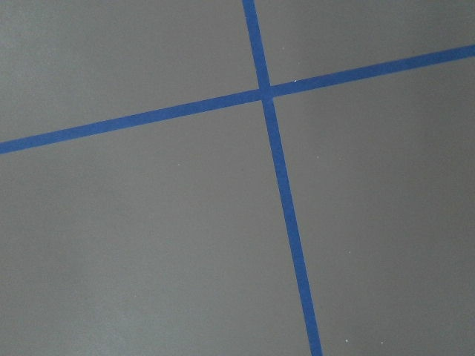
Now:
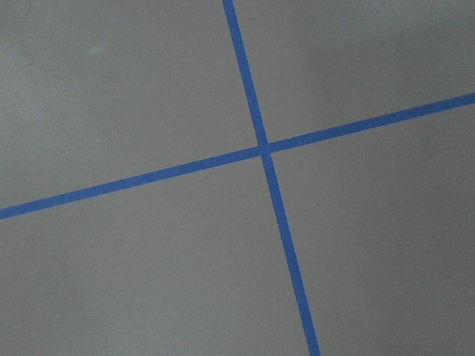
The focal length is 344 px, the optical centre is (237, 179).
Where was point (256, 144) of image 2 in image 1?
[257, 87]
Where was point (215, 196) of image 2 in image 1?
[209, 143]
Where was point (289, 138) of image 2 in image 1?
[295, 81]
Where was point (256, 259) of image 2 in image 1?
[251, 215]
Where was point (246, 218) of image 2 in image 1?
[242, 169]
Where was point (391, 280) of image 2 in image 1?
[396, 242]
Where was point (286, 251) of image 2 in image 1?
[285, 207]
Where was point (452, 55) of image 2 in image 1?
out of view
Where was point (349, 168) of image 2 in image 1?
[359, 118]
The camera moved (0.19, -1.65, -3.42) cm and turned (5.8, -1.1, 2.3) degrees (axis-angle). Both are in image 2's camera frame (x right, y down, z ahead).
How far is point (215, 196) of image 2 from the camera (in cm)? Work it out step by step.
Match in image 1: (209, 143)
Lens distortion: small
With the camera's turn undone = (209, 143) rotated by (-5.8, 1.1, -2.3) degrees = (215, 179)
Shift in y = 179 − 196 = -17 px
Pixels from centre = 179 − 179 = 0 px
Depth = (focal length × move down − pixels from centre × move ahead) ÷ shift = (344 × (-1.65) − 0 × (-3.42)) ÷ (-17) = (-567.6 − 0) ÷ (-17) = -567.6 ÷ (-17) = 33.4 cm
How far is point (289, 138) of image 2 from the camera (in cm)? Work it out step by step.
Match in image 1: (295, 81)
Lens distortion: small
With the camera's turn undone = (295, 81) rotated by (-5.8, 1.1, -2.3) degrees = (297, 115)
Shift in y = 115 − 138 = -23 px
Pixels from centre = 115 − 179 = -64 px
Depth = (focal length × move down − pixels from centre × move ahead) ÷ shift = (344 × (-1.65) − (-64) × (-3.42)) ÷ (-23) = (-567.6 − 218.88) ÷ (-23) = -786.48 ÷ (-23) = 34.2 cm
